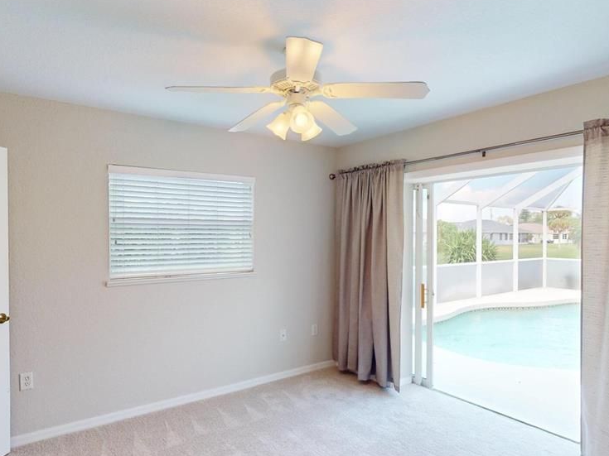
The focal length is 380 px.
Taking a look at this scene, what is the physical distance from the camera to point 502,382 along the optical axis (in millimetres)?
3894

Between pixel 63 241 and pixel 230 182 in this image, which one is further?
pixel 230 182

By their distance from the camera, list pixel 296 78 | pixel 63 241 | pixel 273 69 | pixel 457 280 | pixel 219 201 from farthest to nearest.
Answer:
pixel 457 280
pixel 219 201
pixel 63 241
pixel 273 69
pixel 296 78

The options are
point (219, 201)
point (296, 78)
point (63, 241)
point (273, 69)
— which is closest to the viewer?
point (296, 78)

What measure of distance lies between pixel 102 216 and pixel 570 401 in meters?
4.24

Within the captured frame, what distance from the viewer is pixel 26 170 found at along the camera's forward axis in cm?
262

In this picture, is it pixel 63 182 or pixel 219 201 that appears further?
pixel 219 201

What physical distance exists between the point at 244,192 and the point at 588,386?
2.95 m

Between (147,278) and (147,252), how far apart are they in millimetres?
215

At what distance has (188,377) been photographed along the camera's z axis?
131 inches

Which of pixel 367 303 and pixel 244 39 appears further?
pixel 367 303

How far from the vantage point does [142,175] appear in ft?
10.2

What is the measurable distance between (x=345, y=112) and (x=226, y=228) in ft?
4.92

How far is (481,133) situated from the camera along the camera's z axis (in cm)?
310

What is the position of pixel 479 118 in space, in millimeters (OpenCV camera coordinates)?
(1358, -855, 3120)

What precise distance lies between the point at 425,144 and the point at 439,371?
237cm

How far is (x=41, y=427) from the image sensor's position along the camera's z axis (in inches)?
104

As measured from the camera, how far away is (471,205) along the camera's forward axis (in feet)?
14.0

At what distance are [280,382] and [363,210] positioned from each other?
1.91 meters

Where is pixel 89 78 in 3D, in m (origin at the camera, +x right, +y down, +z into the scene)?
(-1.35, -0.93, 2.35)

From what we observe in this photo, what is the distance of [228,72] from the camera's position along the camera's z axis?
2269mm

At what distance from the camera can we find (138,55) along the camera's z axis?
2.05 meters

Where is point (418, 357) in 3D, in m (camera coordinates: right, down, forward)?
(1.11, 1.27, 3.83)
